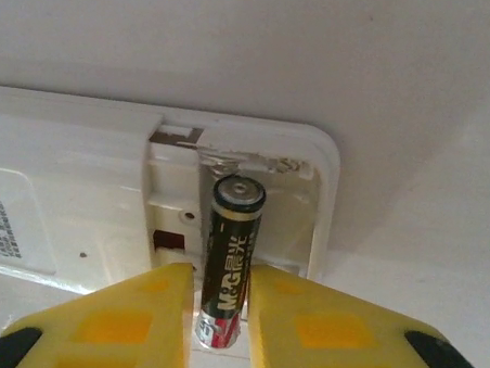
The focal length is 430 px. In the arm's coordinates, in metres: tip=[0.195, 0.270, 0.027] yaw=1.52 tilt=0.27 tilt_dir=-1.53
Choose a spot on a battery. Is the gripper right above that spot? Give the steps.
Battery: pixel (237, 195)
Where the gripper would land: (221, 283)
Error right in the picture ≈ 0.004 m
Error up in the picture ≈ 0.025 m
Picture right, in the arm's axes = (cos(yaw), sin(yaw)) = (cos(1.52), sin(1.52)) = (0.051, 0.999)
Picture up, in the arm's axes = (-sin(yaw), cos(yaw)) = (-0.999, 0.051)
Move = error right * picture right + error up * picture up = 0.004 * (0.051, 0.999) + 0.025 * (-0.999, 0.051) = (-0.025, 0.005) m
New position = tip + move = (0.195, 0.270) + (-0.025, 0.005) = (0.170, 0.275) m
Length of the move = sqrt((-0.025)^2 + 0.005^2) = 0.025 m
Lined up (within 0.02 m)? 0.025 >= 0.02, so no
